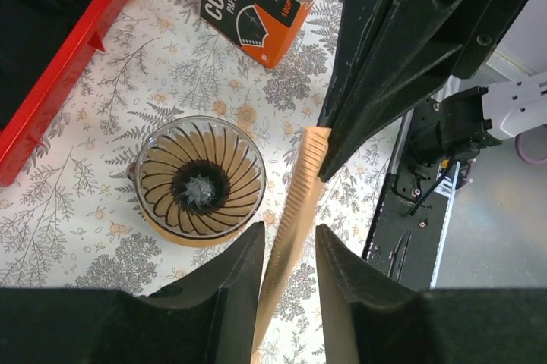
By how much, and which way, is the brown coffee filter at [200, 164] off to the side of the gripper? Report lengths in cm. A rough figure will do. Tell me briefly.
Approximately 10 cm left.
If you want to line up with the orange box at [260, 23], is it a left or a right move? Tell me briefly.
Should be left.
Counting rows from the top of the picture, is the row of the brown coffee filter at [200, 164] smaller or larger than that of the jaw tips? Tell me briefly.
The row number is smaller for the brown coffee filter at [200, 164].
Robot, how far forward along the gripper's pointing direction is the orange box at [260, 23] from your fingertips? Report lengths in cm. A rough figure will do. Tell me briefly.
Looks like 36 cm.
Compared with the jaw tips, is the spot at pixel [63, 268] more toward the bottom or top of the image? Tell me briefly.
The spot at pixel [63, 268] is closer to the bottom edge than the jaw tips.
